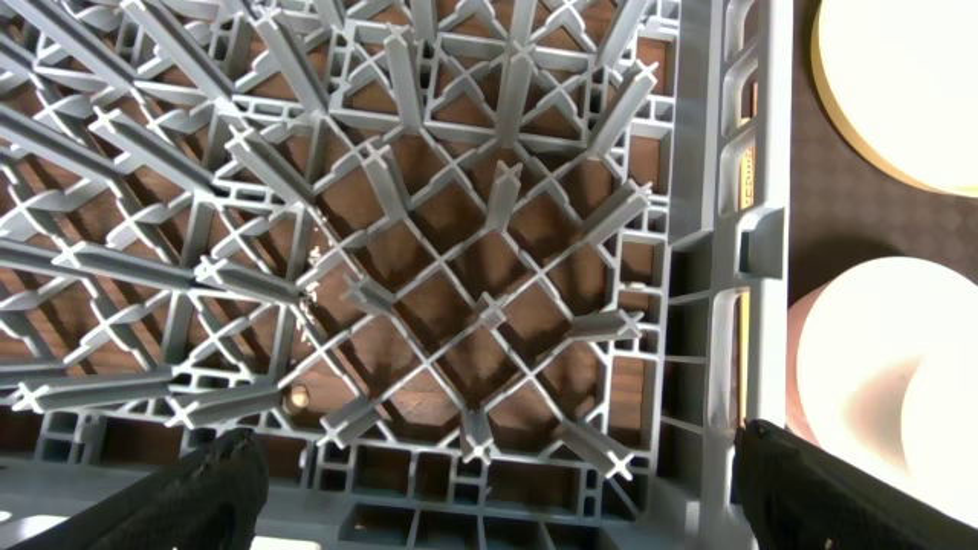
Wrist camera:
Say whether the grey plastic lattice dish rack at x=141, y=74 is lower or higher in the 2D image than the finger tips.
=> The grey plastic lattice dish rack at x=141, y=74 is higher in the 2D image.
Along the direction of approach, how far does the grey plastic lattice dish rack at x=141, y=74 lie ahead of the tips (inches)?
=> Estimated 8.6 in.
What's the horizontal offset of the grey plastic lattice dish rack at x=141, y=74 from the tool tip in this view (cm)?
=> Around 19.3 cm left.
